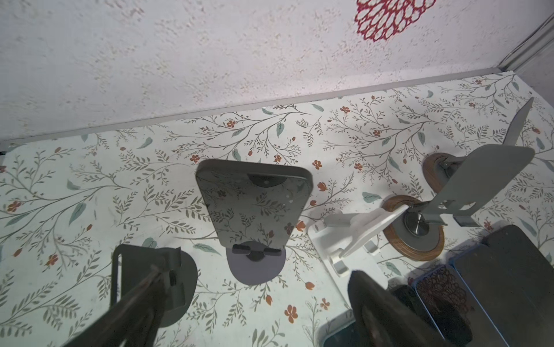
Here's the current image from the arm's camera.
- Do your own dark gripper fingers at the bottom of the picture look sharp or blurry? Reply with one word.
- Blurry
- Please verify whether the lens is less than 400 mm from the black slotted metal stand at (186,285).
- yep
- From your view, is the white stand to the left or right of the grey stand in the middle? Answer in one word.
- Right
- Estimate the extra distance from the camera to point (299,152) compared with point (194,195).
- ~46 mm
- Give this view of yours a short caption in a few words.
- Device stands on a floral-patterned surface
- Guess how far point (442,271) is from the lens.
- ~266 mm
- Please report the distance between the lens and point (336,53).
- ~383 mm
